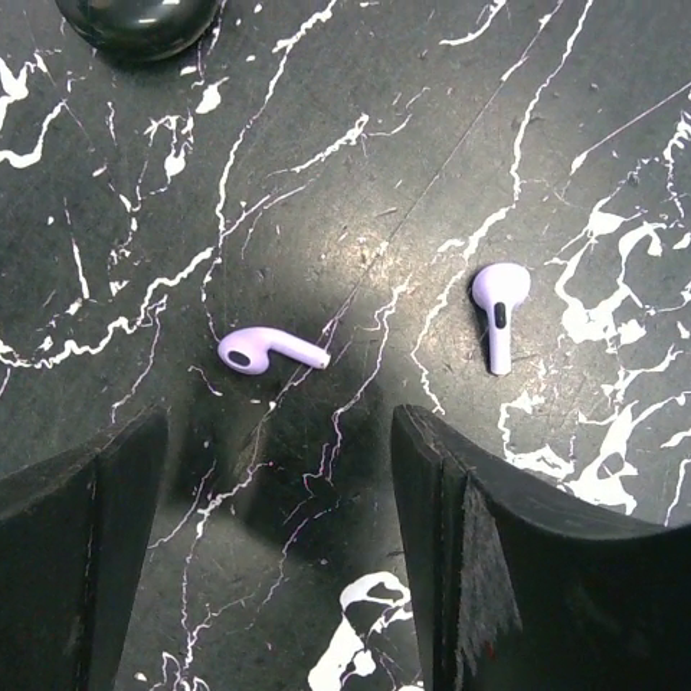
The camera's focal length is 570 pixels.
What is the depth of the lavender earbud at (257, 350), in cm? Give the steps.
True span ≈ 2.8 cm
Edges: (219, 354), (312, 345)
Apparent span = sqrt((312 - 219)^2 + (354 - 345)^2) = 93 px
Depth = focal length * true span / apparent span = 570 * 2.8 / 93 = 17.2 cm
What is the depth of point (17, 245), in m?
0.178
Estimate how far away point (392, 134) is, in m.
0.170
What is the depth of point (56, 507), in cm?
8.0
